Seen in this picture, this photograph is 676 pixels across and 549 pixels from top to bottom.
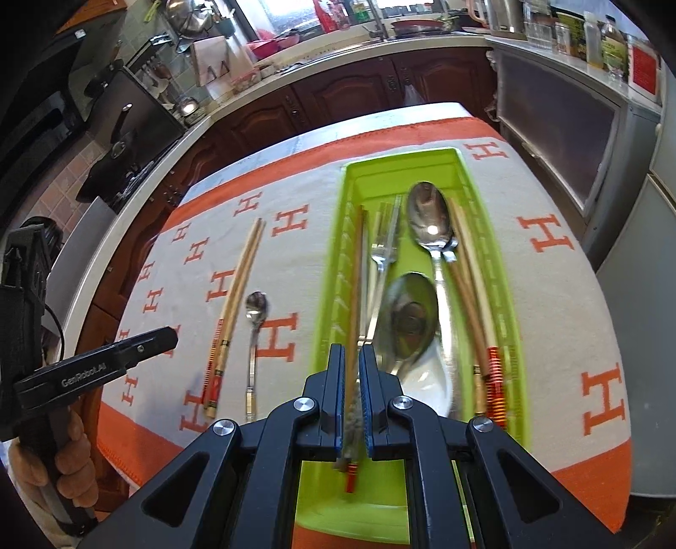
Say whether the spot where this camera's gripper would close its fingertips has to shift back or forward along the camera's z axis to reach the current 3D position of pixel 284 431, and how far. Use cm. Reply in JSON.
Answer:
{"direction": "back", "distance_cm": 6.4}

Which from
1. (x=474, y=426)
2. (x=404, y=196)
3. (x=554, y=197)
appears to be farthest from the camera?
(x=554, y=197)

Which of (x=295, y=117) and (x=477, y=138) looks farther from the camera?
(x=295, y=117)

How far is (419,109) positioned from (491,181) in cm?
27.2

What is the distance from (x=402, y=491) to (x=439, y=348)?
0.321 feet

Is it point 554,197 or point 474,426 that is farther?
point 554,197

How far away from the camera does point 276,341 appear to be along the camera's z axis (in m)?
0.22

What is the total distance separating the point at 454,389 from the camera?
5.68 inches

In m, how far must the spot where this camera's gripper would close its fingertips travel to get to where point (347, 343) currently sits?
0.05

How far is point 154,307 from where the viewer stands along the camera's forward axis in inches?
12.57

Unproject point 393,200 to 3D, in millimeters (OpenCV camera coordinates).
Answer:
(46, -94, 257)

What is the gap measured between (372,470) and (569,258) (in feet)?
0.75

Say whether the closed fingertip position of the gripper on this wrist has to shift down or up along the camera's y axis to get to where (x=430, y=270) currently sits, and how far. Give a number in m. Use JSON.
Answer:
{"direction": "up", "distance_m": 0.053}

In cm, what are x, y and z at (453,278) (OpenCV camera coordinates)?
(7.9, -0.9, 18.6)

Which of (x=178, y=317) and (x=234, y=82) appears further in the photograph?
(x=234, y=82)

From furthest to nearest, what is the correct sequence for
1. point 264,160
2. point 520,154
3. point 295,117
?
point 295,117 → point 520,154 → point 264,160

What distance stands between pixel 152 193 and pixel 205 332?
0.58 m

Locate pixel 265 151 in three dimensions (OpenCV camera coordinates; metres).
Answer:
(-0.183, -0.302, 0.483)

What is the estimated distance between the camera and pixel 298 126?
0.84m

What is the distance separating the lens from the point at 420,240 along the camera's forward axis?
0.670 ft

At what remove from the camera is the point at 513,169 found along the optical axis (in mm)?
234

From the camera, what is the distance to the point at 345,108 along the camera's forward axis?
2.558ft

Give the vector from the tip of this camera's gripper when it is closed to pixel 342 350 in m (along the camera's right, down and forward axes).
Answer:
(-0.004, -0.009, -0.012)

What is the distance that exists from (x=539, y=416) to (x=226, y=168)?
0.69 meters

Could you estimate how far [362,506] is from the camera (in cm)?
12.4

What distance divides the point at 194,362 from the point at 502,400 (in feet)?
0.92

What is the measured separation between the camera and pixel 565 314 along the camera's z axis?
145mm
